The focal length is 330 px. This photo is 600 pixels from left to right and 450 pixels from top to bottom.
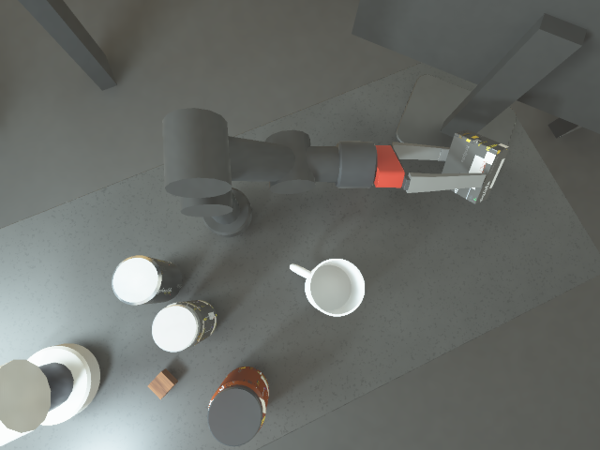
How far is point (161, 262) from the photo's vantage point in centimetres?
54.2

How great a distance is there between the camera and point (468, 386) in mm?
1333

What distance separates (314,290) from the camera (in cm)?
60.8

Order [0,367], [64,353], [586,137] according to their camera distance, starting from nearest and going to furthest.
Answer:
[0,367]
[64,353]
[586,137]

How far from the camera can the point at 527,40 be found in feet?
1.403

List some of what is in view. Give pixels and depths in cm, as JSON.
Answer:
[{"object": "jar", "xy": [184, 324], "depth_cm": 47.3}, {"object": "can", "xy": [146, 280], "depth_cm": 49.7}, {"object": "box", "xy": [475, 161], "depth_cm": 48.1}]

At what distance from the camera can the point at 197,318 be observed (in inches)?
18.91

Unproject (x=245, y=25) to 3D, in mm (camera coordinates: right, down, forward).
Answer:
(-266, -966, 1613)

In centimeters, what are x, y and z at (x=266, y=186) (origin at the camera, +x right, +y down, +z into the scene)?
(-6.5, -7.6, 64.7)

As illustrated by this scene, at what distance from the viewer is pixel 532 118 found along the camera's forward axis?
5.161 ft

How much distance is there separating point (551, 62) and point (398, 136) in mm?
266

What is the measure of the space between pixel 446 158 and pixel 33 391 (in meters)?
0.669

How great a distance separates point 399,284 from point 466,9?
438 mm

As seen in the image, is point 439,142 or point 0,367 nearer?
point 0,367

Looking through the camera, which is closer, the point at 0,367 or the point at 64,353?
the point at 0,367

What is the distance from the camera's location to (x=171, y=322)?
0.473 meters

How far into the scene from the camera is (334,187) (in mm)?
651

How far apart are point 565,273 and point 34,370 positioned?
894 mm
